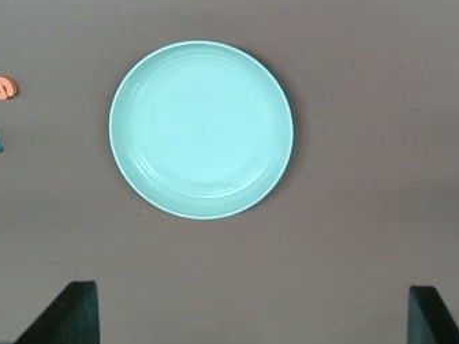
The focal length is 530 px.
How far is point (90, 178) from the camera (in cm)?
61.0
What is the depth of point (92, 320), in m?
0.147
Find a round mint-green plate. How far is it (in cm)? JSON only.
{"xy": [200, 126], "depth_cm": 58.9}
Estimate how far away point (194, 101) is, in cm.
58.4
